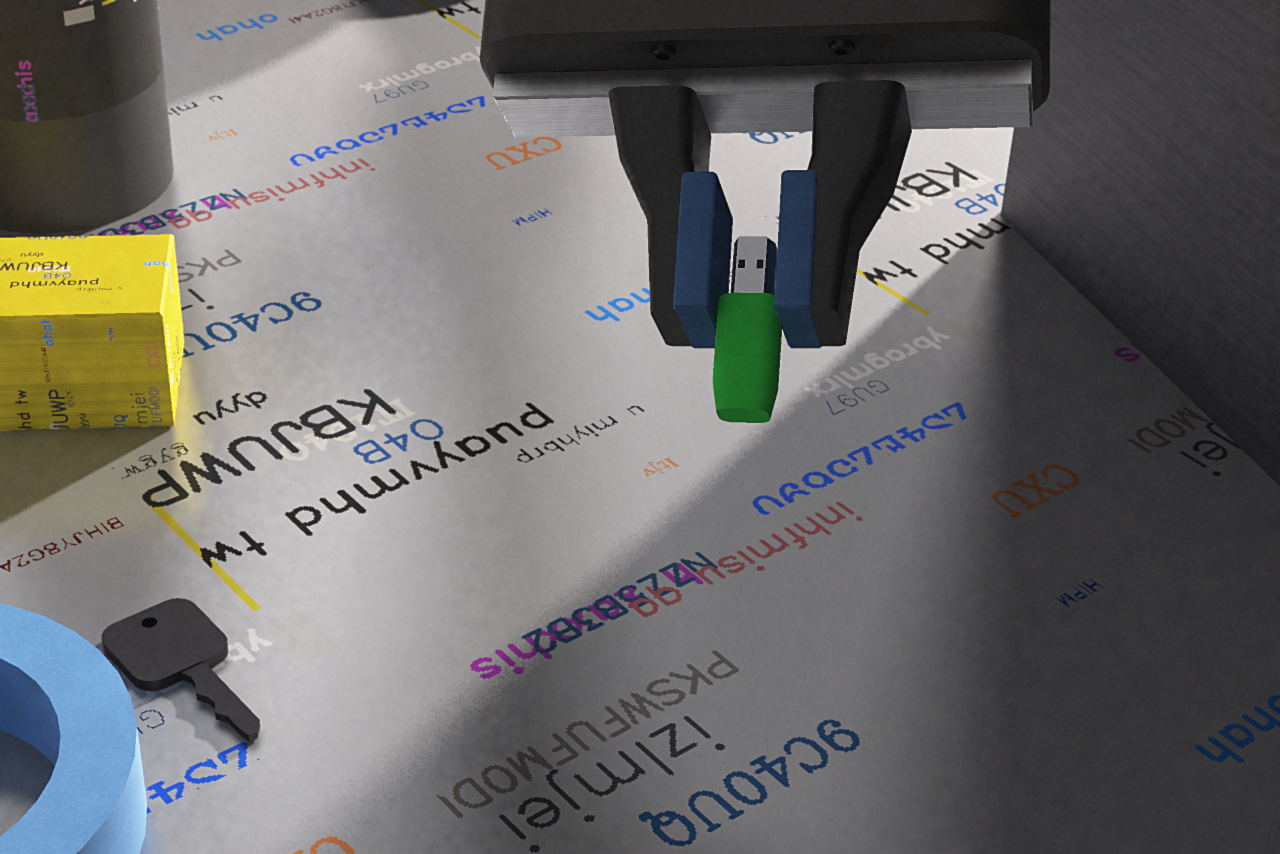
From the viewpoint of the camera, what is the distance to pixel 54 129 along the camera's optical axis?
2.226ft

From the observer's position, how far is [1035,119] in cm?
69.8

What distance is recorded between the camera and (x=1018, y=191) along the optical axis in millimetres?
716

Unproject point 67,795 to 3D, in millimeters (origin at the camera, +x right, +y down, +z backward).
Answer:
(-122, 78, -464)

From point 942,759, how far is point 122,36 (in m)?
0.346

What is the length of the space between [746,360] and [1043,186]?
0.323 metres

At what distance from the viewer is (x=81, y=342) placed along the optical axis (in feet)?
1.953

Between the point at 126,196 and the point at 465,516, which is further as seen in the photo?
the point at 126,196

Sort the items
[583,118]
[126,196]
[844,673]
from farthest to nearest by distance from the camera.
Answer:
1. [126,196]
2. [844,673]
3. [583,118]

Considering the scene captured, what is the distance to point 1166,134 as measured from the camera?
2.071 feet

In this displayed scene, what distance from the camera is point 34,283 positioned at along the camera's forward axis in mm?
603

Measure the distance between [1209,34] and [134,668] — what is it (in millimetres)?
334

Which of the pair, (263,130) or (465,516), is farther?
(263,130)

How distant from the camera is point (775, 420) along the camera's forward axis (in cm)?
62.8

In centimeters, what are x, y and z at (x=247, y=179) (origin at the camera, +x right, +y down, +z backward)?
(-13.2, -8.3, -73.2)

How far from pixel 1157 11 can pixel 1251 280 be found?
83 millimetres

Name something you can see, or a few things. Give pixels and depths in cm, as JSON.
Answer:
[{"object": "key", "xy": [178, 657], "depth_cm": 53.1}]

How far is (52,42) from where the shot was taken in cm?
66.2
